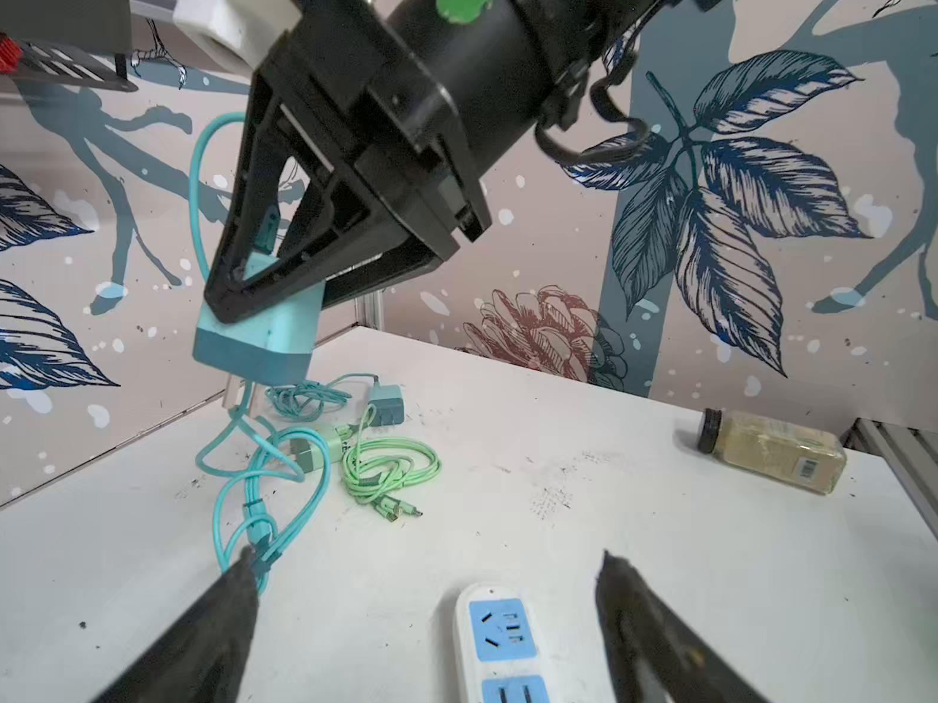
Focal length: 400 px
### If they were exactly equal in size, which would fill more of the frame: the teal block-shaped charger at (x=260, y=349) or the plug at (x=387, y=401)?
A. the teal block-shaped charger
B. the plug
A

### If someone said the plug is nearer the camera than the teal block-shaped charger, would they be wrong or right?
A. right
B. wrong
B

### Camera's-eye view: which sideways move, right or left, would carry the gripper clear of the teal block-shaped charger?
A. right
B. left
A

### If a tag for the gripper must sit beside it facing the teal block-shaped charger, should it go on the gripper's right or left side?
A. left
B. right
A

